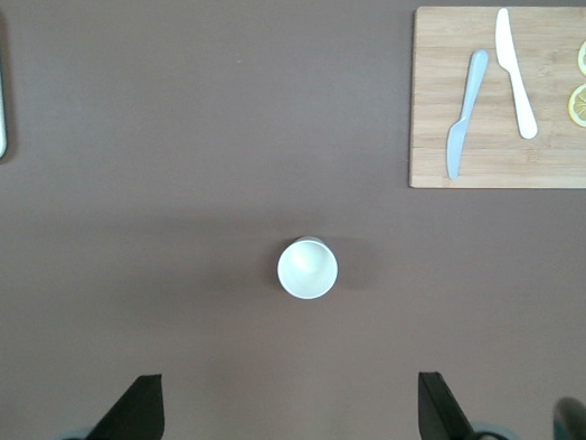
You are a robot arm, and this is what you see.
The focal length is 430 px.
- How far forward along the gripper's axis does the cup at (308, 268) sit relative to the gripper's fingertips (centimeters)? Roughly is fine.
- The cup at (308, 268): 43 centimeters.
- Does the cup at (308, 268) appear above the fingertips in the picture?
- Yes.
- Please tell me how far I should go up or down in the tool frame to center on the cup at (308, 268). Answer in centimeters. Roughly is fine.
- You'd move 5 centimeters down.
